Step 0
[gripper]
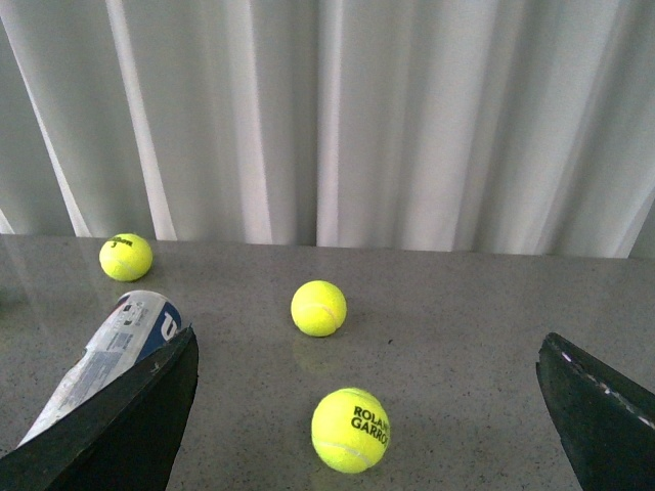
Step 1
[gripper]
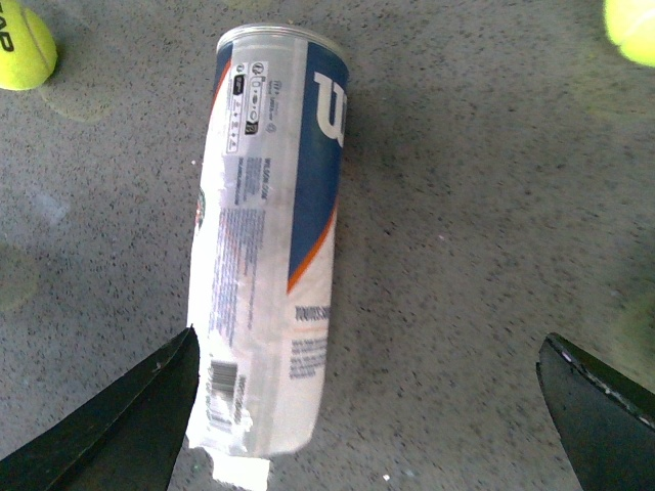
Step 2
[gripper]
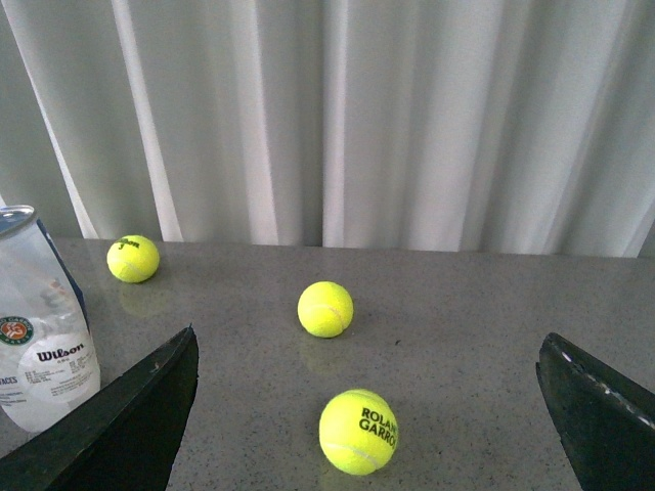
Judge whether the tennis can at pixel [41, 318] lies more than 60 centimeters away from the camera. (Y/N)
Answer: N
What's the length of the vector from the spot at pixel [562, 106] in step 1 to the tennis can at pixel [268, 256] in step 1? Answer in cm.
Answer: 17.8
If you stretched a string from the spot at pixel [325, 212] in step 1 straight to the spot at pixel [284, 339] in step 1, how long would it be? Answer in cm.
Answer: 6.5
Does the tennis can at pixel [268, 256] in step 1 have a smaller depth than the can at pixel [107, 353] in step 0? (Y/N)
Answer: Y
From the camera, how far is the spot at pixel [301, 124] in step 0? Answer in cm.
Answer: 63.6
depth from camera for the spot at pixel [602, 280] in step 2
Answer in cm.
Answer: 63.1
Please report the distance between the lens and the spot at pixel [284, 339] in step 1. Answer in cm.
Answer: 18.6
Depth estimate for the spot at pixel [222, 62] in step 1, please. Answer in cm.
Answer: 20.6
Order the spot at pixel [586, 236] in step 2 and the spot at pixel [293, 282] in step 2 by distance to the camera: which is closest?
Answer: spot at pixel [293, 282] in step 2
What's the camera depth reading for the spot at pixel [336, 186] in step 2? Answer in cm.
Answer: 65.1
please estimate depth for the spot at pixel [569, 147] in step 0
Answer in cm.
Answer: 60.1
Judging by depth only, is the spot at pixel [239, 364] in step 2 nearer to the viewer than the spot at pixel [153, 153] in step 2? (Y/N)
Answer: Y
